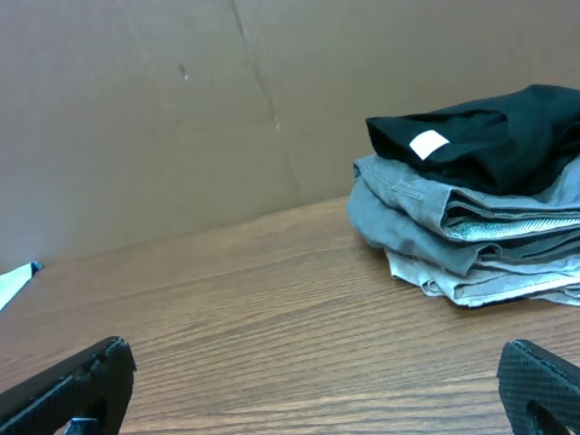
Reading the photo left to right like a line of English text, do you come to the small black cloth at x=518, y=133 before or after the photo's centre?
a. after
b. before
a.
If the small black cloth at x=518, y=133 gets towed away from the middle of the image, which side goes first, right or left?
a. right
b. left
a.
